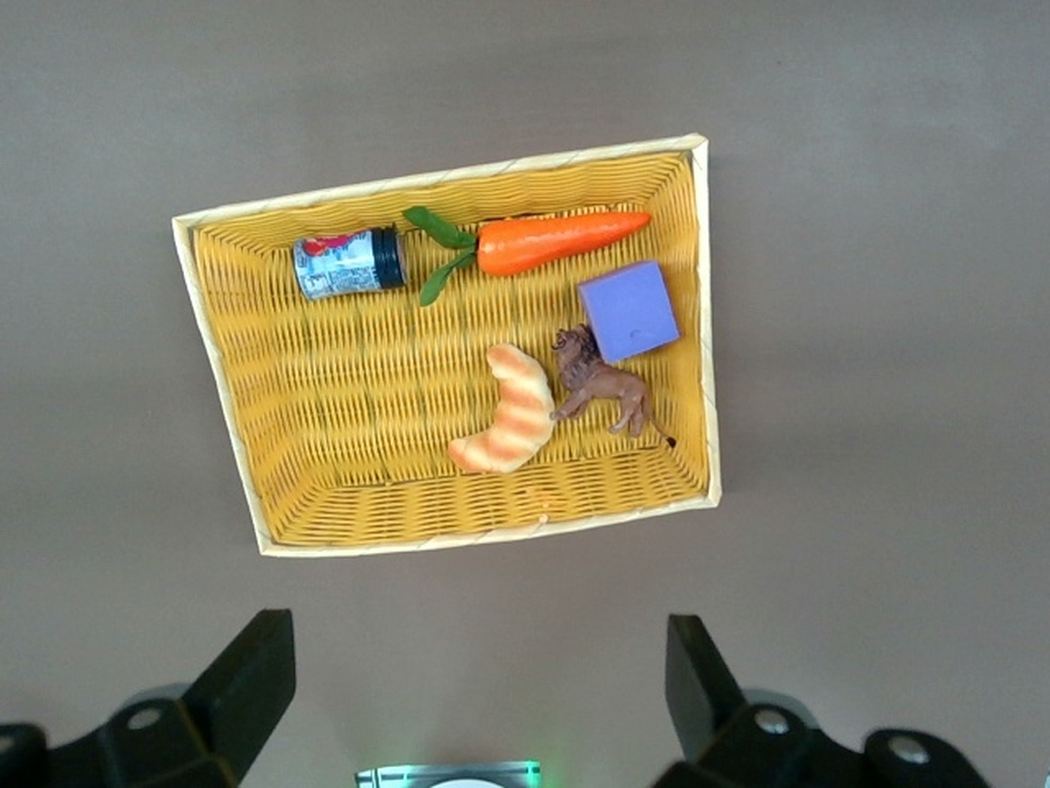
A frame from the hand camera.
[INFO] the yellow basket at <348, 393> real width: 38 cm
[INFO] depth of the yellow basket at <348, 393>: 55 cm
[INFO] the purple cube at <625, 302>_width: 6 cm
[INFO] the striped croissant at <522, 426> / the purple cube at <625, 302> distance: 13 cm
